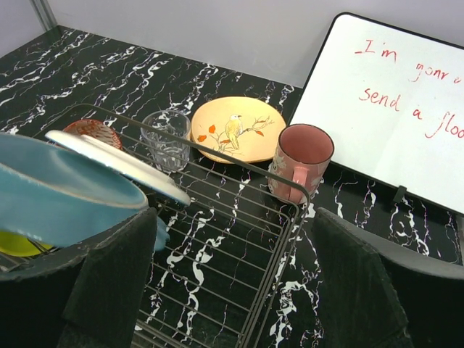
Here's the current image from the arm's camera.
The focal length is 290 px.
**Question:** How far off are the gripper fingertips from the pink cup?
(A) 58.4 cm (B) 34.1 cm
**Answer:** B

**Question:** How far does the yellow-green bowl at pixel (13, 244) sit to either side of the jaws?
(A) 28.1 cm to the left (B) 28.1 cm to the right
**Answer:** A

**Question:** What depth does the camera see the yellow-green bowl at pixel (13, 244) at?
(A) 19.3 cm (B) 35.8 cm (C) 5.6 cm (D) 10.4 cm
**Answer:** B

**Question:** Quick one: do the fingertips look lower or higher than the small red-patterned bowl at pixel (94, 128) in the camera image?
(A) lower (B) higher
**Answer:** A

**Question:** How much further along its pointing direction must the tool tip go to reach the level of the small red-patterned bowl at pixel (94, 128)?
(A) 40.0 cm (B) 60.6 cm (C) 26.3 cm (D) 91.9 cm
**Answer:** C

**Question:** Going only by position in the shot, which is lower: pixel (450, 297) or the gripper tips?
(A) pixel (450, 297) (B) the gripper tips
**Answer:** A

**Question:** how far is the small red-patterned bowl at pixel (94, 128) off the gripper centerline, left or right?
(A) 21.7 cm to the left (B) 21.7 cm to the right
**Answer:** A

